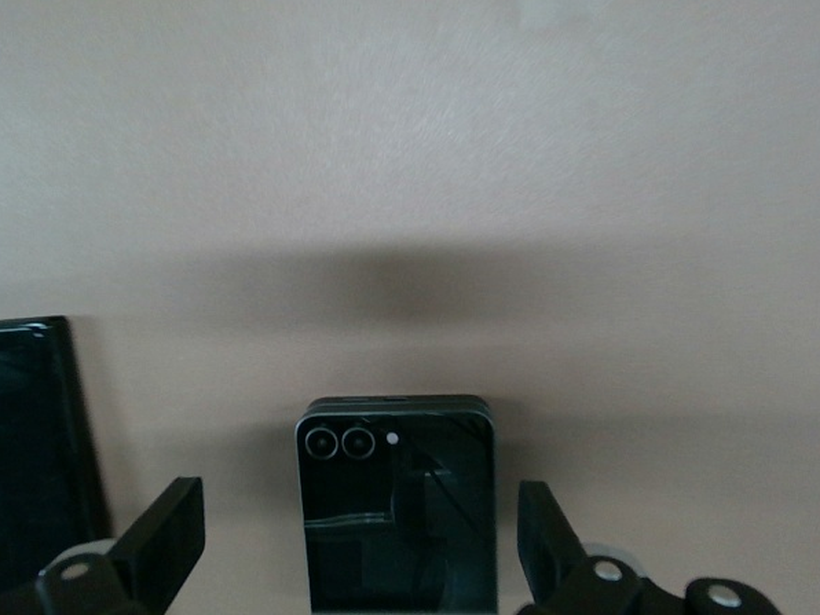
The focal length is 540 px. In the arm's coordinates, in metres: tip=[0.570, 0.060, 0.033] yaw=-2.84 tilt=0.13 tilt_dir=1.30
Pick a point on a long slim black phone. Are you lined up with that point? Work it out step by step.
Long slim black phone: pixel (396, 469)
Going straight down, the gripper lands at: (370, 459)
Offset right in the picture ≈ 0.009 m
Offset up in the picture ≈ -0.004 m
Picture right, in the arm's axes = (cos(yaw), sin(yaw)) = (cos(-2.84), sin(-2.84)) = (-0.955, -0.297)
Picture up, in the arm's axes = (-sin(yaw), cos(yaw)) = (0.297, -0.955)
Move = offset right × picture right + offset up × picture up = 0.009 × (-0.955, -0.297) + (-0.004) × (0.297, -0.955) = (-0.010, 0.001) m
Target = tip + move = (0.570, 0.060) + (-0.010, 0.001) = (0.560, 0.061) m
Distance to move = √((-0.010)² + 0.001²) = 0.010 m
Lined up (within 0.02 m)? 0.010 < 0.02, so yes
